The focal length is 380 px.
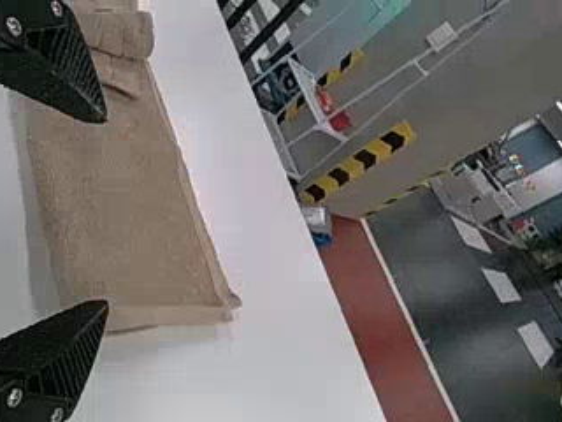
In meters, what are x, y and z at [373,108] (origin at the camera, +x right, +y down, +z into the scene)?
(0.537, -0.606, 2.281)

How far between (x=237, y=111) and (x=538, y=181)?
1144.8 cm

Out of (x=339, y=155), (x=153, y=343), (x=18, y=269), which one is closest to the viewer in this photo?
(x=18, y=269)

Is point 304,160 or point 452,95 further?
point 304,160

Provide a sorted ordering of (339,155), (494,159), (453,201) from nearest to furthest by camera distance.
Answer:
(339,155) < (453,201) < (494,159)

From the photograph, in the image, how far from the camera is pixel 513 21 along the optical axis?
187.4 cm

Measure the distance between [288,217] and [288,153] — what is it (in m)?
2.003

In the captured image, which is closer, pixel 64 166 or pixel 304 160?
pixel 64 166

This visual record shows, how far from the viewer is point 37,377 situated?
0.128 meters

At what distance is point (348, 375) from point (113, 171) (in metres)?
0.360

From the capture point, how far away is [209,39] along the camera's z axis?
68.5 centimetres

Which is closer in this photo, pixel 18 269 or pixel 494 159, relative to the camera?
pixel 18 269

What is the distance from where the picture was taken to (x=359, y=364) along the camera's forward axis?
0.500 metres

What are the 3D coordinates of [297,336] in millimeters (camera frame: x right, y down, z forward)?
(18, 143, 436)

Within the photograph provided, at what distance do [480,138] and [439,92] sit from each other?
0.637 m

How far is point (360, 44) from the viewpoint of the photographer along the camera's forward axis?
94.79 inches

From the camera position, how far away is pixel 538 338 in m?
6.270

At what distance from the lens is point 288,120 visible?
8.714 feet

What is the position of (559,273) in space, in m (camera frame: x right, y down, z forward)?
(8.318, 1.869, 11.953)

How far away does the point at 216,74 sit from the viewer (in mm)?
632

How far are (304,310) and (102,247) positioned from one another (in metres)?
0.264

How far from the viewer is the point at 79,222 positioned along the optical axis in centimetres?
29.0

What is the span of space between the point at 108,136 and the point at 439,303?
3.786m
